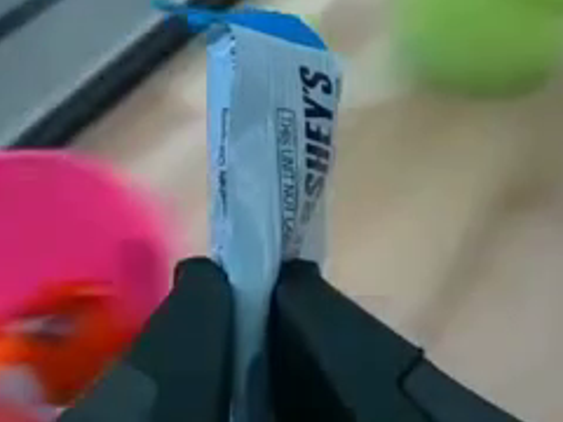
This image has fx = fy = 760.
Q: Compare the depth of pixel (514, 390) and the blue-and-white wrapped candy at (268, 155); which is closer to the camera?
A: blue-and-white wrapped candy at (268, 155)
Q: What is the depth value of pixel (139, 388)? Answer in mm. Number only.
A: 69
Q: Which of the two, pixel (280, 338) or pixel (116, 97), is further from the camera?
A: pixel (116, 97)
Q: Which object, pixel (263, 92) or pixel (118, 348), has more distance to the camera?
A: pixel (118, 348)
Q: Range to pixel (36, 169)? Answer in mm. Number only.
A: 310
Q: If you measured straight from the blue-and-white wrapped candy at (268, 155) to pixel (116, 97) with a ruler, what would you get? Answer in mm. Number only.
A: 399
